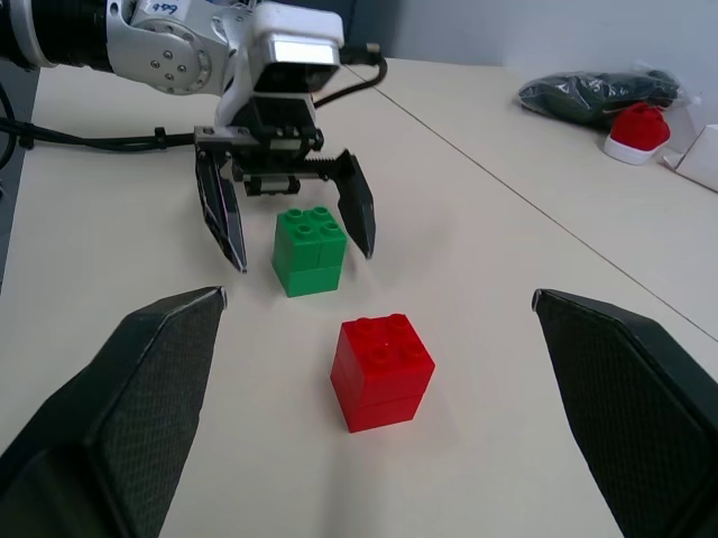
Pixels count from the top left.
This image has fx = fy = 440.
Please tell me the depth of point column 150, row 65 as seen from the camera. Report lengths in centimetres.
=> 27.3 cm
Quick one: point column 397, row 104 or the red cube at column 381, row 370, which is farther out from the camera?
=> point column 397, row 104
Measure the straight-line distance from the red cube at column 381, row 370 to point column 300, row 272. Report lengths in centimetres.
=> 8.6 cm
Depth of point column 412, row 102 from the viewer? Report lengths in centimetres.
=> 56.6 cm
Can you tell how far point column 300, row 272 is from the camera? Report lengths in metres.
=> 0.235 m
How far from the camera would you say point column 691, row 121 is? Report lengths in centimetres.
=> 61.6 cm
